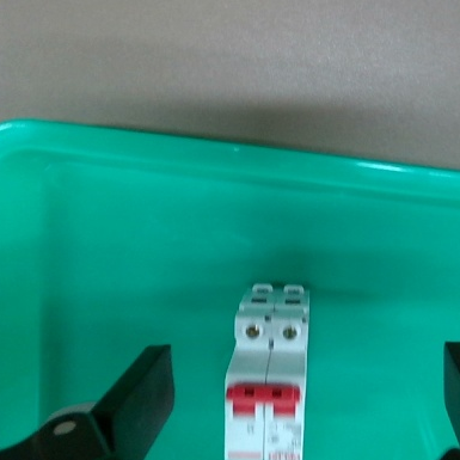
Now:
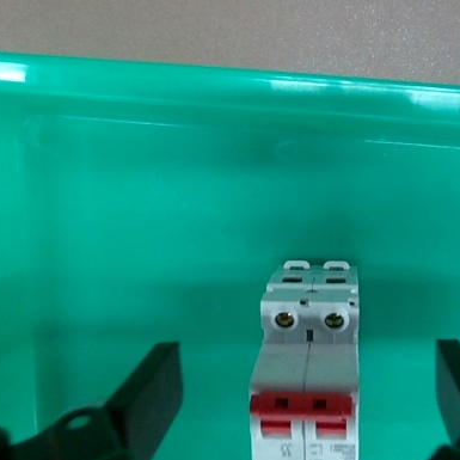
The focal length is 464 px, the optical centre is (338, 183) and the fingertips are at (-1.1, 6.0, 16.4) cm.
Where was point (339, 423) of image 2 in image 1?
[291, 408]
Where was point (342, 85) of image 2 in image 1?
[305, 159]
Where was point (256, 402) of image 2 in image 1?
[230, 391]
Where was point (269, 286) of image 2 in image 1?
[241, 305]
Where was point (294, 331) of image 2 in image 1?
[259, 340]
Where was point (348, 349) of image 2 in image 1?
[299, 353]
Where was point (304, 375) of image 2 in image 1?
[266, 372]
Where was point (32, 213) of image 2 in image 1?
[48, 238]
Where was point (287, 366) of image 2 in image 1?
[254, 364]
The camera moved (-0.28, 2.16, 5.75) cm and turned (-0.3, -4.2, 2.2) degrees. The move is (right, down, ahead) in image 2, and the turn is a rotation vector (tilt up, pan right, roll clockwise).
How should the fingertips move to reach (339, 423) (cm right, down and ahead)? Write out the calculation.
Same point in image 1: (291, 408)
Lens distortion: small
Corrected for the turn = (291, 408) rotated by (0.3, 4.2, -2.2) degrees = (334, 405)
Disparity in y = 405 - 423 = -18 px
Pixels from centre = 405 - 183 = 222 px
Depth = (focal length * move down - pixels from centre * move ahead) / disparity = (464 * 2.16 - 222 * 5.75) / (-18) = (1002.24 - 1276.5) / (-18) = -274.26 / (-18) = 15.2 cm
Right of the camera = (x - centre x) * depth / focal length = (339 - 338) * 15.2 / 464 = 0.0 cm
Down from the camera = (y - centre y) * depth / focal length = (423 - 183) * 15.2 / 464 = 7.9 cm
Offset = (right, down, depth) - fingertips = (0.0, 7.9, 15.2) - (-1.1, 6.0, 16.4) = (1.1, 1.9, -1.2) cm
Is that point where the fingertips would close? no
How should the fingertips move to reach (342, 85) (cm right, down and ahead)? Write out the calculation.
Same point in image 1: (305, 159)
Lens distortion: small
Corrected for the turn = (305, 159) rotated by (0.3, 4.2, -2.2) degrees = (338, 157)
Disparity in y = 157 - 85 = 72 px
Pixels from centre = 157 - 183 = -26 px
Depth = (focal length * move down - pixels from centre * move ahead) / disparity = (464 * 2.16 - (-26) * 5.75) / 72 = (1002.24 - (-149.5)) / 72 = 1151.74 / 72 = 16.0 cm
Right of the camera = (x - centre x) * depth / focal length = (342 - 338) * 16.0 / 464 = 0.1 cm
Down from the camera = (y - centre y) * depth / focal length = (85 - 183) * 16.0 / 464 = -3.4 cm
Offset = (right, down, depth) - fingertips = (0.1, -3.4, 16.0) - (-1.1, 6.0, 16.4) = (1.2, -9.4, -0.4) cm
Is that point where the fingertips would close? no
